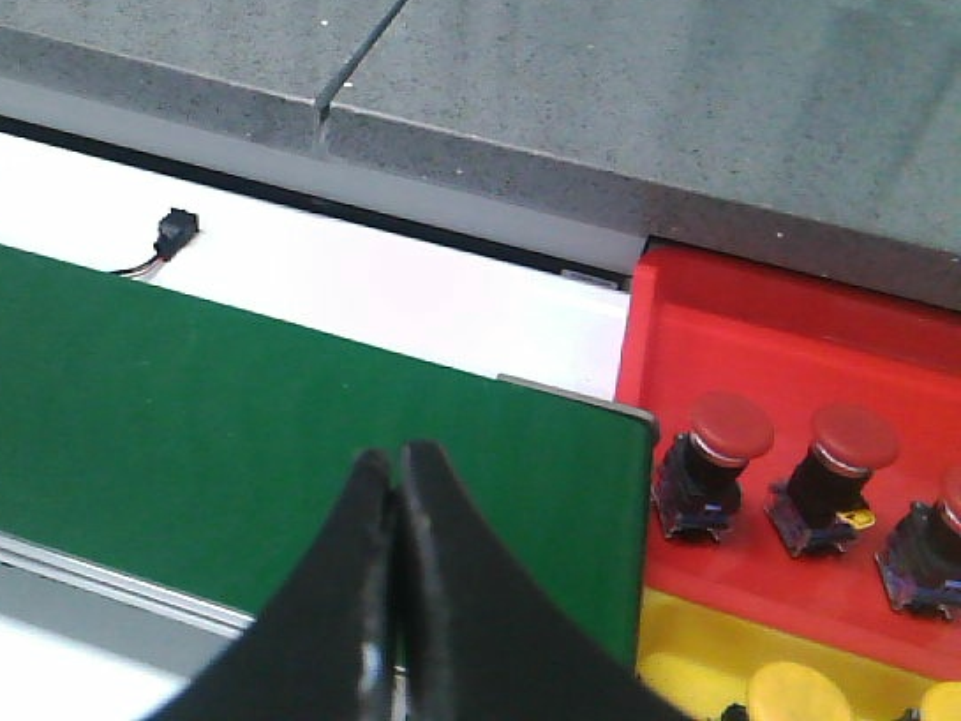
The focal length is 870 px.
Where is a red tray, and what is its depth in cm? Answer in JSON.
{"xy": [797, 342], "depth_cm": 55.8}
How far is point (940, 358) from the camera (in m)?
0.542
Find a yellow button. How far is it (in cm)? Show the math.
Position in the image: (787, 690)
Edge pixels: (748, 691), (840, 691)
Size in pixels = 840 − 748 = 92 px
Real size ≈ 3.3 cm
Depth = focal length × real size ÷ size in pixels = 870 × 3.3 ÷ 92 = 31.2 cm
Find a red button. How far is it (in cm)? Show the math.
Position in the image: (852, 434)
Edge pixels: (815, 437), (896, 437)
Size in pixels = 896 − 815 = 81 px
Real size ≈ 3.6 cm
Depth = focal length × real size ÷ size in pixels = 870 × 3.6 ÷ 81 = 38.7 cm
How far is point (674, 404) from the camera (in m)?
0.509
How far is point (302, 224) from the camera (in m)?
0.617
